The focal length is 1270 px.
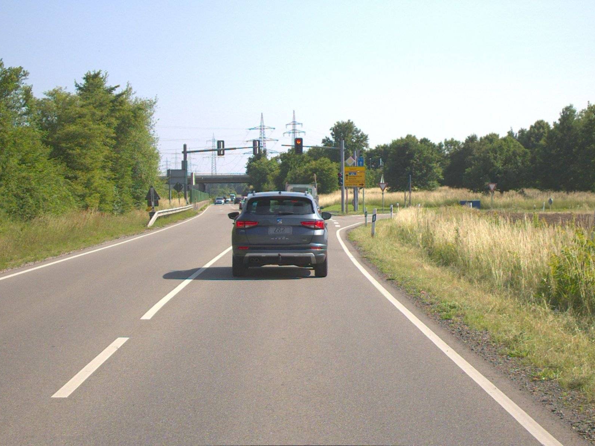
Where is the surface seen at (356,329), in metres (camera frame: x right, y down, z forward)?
(0.67, 1.21, 14.50)

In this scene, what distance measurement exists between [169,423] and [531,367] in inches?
161

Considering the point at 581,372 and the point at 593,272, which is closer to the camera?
the point at 581,372

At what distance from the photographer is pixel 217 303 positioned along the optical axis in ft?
58.4

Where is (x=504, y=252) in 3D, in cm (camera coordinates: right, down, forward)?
(395, 57, 2428)

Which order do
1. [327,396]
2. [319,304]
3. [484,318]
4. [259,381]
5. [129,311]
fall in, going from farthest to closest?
1. [319,304]
2. [129,311]
3. [484,318]
4. [259,381]
5. [327,396]

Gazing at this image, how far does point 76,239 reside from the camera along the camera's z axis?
37645mm

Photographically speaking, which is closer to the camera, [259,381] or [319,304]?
[259,381]

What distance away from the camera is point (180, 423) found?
861 centimetres

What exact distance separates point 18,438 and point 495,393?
12.3 feet

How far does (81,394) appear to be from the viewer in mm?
9697

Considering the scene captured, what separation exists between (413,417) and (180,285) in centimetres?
1254

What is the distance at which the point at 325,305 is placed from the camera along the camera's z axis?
57.5 feet

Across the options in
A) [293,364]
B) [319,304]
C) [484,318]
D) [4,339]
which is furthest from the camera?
[319,304]

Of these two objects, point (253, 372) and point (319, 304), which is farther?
point (319, 304)

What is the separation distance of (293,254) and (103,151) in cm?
3898

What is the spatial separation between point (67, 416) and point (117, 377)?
1.83 metres

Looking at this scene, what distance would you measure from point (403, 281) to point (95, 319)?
28.7ft

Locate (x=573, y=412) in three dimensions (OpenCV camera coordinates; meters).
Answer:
(1.96, 1.34, 9.05)

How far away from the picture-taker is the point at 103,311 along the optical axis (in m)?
16.6

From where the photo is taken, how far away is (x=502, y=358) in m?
12.0

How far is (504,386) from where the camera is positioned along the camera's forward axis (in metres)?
10.3

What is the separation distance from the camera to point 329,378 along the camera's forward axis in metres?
10.6
